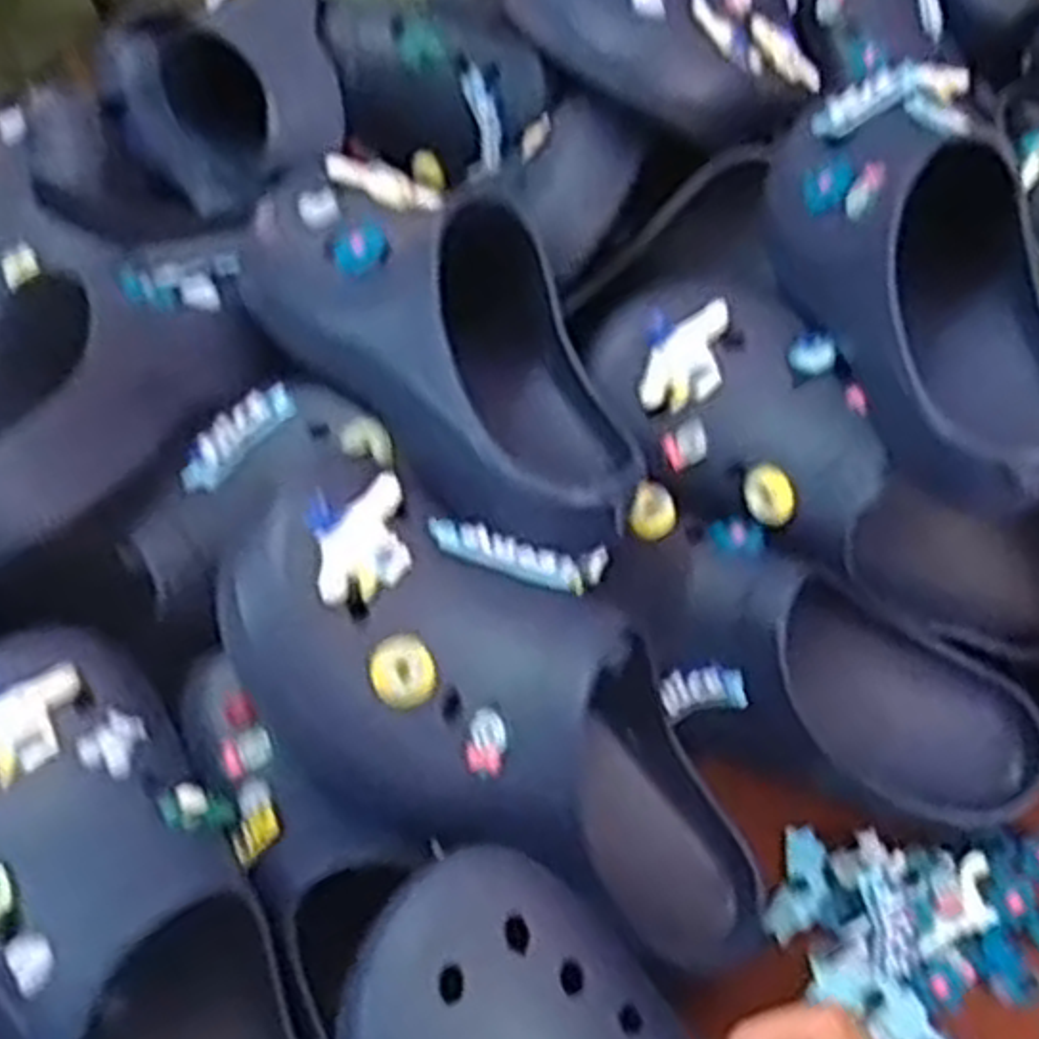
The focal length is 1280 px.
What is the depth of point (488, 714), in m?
0.500
